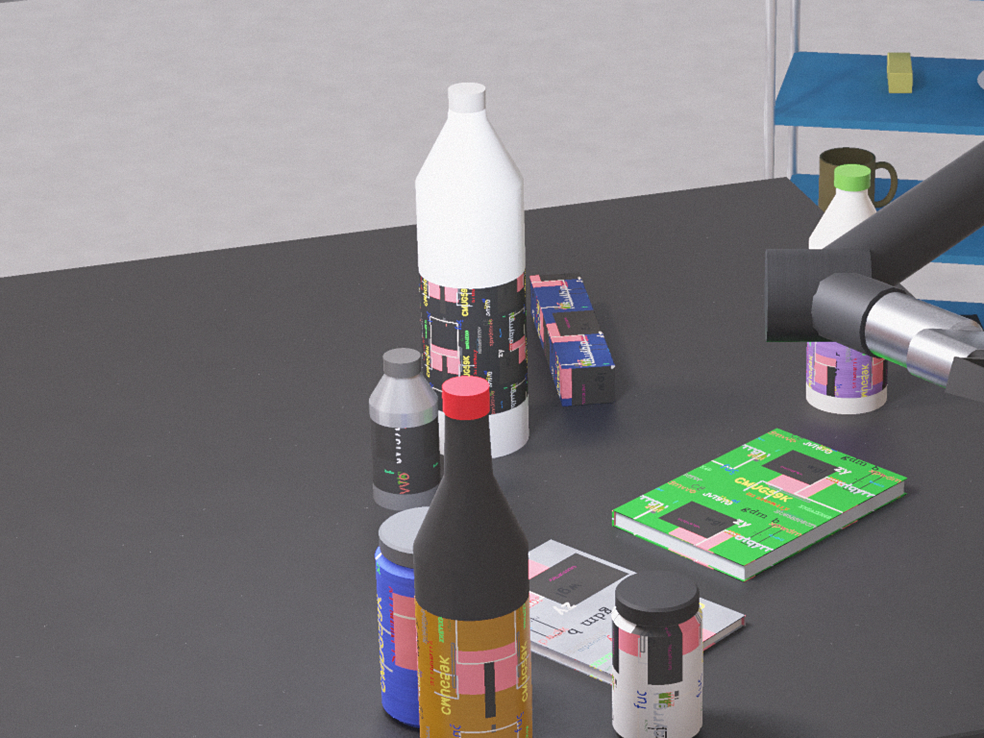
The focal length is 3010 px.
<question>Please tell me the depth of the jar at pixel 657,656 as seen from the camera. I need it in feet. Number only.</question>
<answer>6.7</answer>
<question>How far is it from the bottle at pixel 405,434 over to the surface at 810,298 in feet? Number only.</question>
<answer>1.5</answer>
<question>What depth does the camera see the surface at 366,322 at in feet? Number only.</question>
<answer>9.1</answer>
